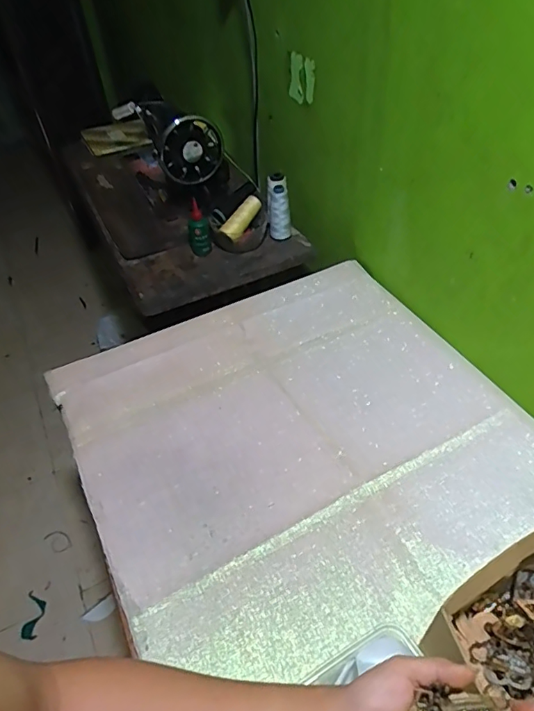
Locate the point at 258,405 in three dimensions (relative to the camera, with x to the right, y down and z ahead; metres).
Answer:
(-0.013, 0.076, 0.753)

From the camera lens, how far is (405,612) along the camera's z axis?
1.760 feet

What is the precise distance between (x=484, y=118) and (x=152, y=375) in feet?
1.989

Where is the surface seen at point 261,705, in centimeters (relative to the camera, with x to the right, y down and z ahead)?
(-0.4, 24.4, 34.0)

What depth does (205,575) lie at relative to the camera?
0.580 m

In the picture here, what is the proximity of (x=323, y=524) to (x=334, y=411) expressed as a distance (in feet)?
0.587

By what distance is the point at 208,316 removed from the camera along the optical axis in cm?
89.8

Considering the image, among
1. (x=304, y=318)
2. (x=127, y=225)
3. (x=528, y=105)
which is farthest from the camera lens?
(x=127, y=225)

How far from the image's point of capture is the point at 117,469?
2.264 feet

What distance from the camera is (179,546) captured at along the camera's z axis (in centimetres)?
60.6

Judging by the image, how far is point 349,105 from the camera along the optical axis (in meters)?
0.879

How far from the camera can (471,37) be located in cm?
58.7

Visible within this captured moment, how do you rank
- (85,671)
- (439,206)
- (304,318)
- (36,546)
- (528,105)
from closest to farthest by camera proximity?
(85,671), (528,105), (439,206), (304,318), (36,546)

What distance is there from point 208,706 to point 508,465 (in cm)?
49.7

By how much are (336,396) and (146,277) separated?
49.5cm

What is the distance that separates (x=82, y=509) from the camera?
1.472 m

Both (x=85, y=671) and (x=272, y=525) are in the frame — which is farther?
(x=272, y=525)

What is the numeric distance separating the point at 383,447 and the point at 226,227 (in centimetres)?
57.7

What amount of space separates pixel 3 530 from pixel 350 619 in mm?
1269

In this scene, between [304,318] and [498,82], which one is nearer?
[498,82]

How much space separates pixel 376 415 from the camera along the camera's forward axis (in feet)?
2.394

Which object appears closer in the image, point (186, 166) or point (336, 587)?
point (336, 587)

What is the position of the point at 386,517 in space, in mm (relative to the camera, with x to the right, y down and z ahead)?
(151, 206, 620)
